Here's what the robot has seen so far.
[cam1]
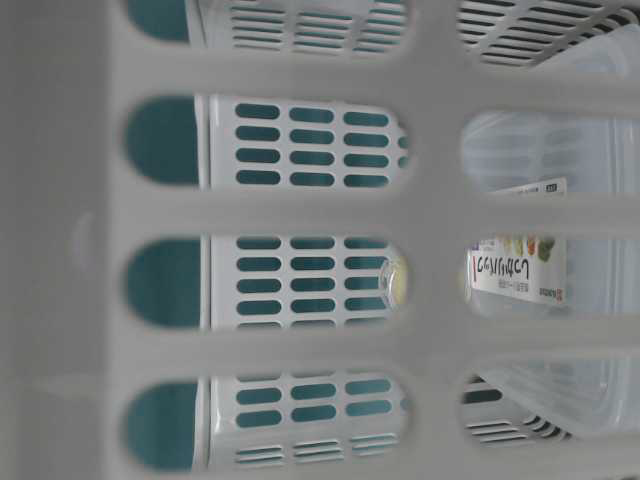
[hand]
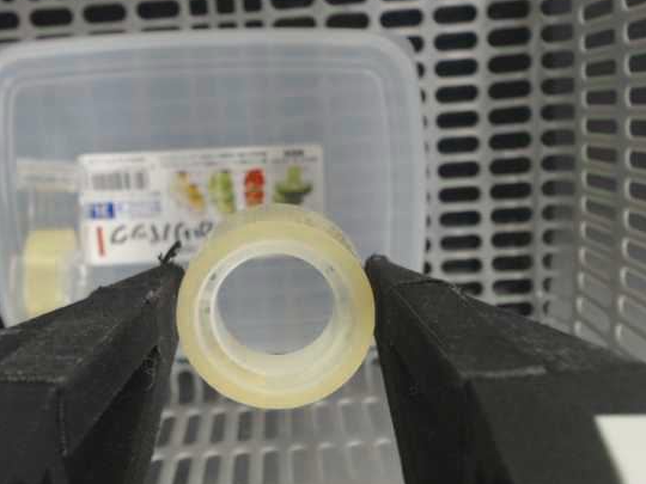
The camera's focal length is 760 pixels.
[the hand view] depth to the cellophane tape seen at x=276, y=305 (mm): 371
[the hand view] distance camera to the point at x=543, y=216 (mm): 449
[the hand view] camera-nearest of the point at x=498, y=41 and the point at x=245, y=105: point at x=245, y=105
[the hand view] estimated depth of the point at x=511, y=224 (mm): 447
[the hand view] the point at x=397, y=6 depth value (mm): 414
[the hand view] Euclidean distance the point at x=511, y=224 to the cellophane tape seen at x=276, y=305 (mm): 158
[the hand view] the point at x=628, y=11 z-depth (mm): 361
